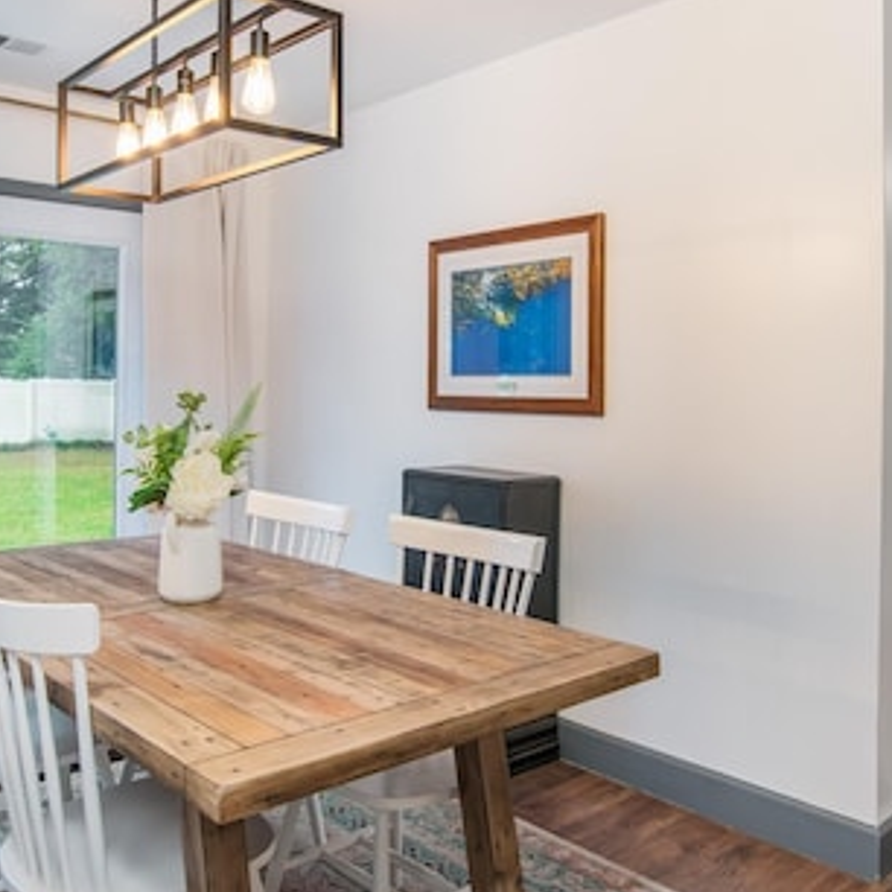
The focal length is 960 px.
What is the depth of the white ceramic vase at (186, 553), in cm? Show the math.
Endpoints: (172, 514), (172, 603)
Actual span ≈ 20.0 cm
Apparent span = 603 - 514 = 89 px
Depth = focal length · actual span / apparent span = 960 · 20.0 / 89 = 215.7 cm
